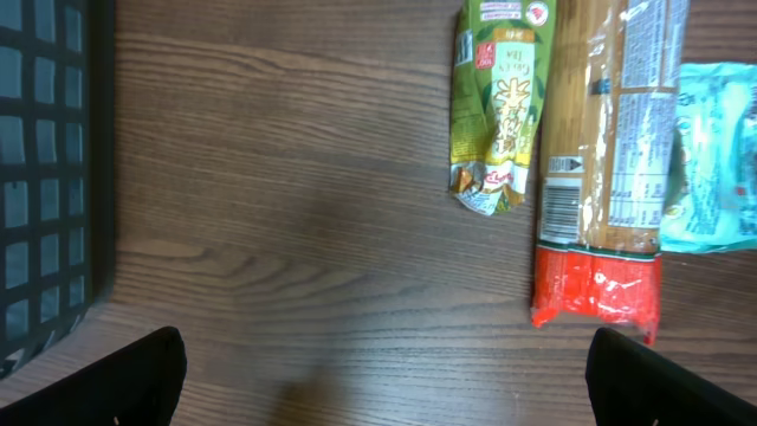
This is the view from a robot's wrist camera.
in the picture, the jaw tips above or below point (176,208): below
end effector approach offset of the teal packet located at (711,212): 15.4 centimeters
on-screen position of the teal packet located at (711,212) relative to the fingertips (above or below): above
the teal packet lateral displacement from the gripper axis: 21.7 centimeters to the right
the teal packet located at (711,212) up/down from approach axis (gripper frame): 3.6 centimeters down
